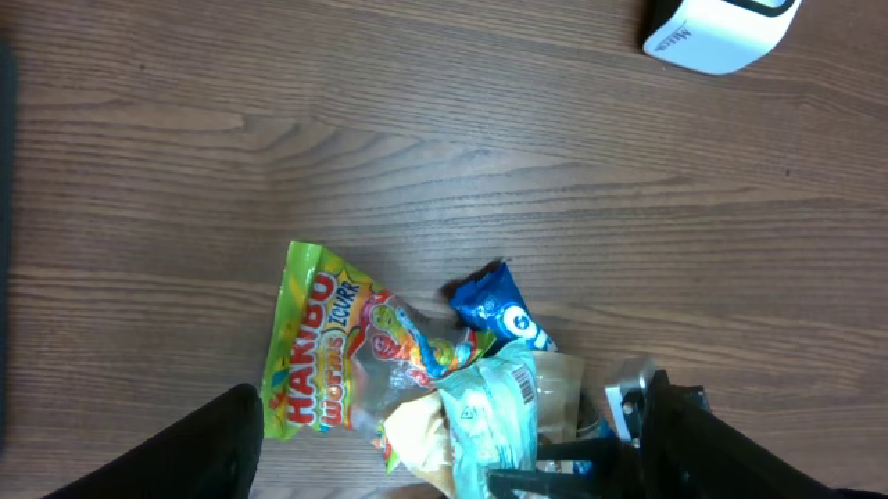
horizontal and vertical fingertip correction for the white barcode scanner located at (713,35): right: 20.3 cm; up: 7.1 cm
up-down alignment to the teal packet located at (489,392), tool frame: down: 14.1 cm
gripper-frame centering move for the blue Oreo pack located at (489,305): right: 3.2 cm; down: 11.4 cm
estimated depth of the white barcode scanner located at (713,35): 33.8 cm
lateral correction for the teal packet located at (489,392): right
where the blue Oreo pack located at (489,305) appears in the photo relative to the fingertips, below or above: above
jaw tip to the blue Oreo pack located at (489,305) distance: 24.8 cm
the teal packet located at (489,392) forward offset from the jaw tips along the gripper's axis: 15.3 cm
